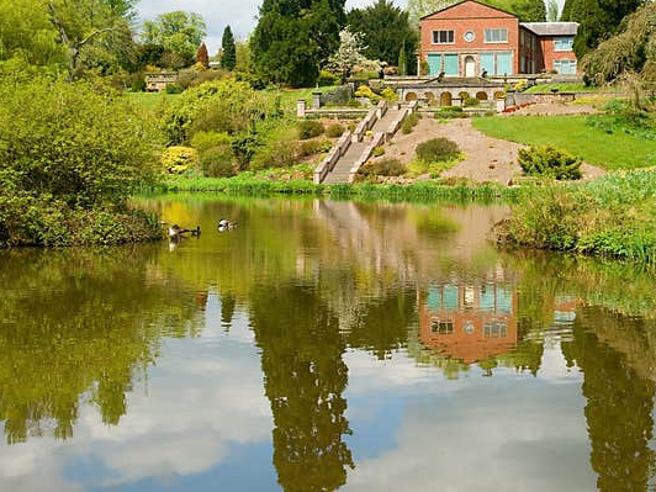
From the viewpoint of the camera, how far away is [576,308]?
12.6 metres

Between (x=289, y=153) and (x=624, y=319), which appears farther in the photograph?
(x=289, y=153)

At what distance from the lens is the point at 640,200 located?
59.6ft

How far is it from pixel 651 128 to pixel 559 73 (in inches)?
1070

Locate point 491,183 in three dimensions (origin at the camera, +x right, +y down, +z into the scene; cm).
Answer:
(672, -259, 3648)

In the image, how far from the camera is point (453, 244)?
2054 cm

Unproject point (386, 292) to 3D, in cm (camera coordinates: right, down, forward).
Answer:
(92, 73, 1407)

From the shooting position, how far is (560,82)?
5911 cm

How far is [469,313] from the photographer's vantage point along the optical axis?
12.4 m

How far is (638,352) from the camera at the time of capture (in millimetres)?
9832

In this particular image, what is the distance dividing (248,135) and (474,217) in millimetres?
20929

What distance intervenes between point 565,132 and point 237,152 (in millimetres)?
16370

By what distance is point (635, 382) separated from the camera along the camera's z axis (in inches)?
336

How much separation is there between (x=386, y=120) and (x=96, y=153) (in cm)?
3021

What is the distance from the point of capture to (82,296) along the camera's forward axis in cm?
1362

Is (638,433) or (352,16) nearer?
(638,433)

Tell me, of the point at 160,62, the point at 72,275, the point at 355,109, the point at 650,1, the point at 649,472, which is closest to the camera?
the point at 649,472

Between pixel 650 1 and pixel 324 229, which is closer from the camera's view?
pixel 324 229

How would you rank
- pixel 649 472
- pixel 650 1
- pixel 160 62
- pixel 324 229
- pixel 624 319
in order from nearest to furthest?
pixel 649 472 → pixel 624 319 → pixel 324 229 → pixel 650 1 → pixel 160 62

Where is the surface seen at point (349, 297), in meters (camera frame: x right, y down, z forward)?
(0.33, 0.78, 13.67)

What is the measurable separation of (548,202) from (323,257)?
4857 millimetres

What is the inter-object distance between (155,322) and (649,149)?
31.6 meters

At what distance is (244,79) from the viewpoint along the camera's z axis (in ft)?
194
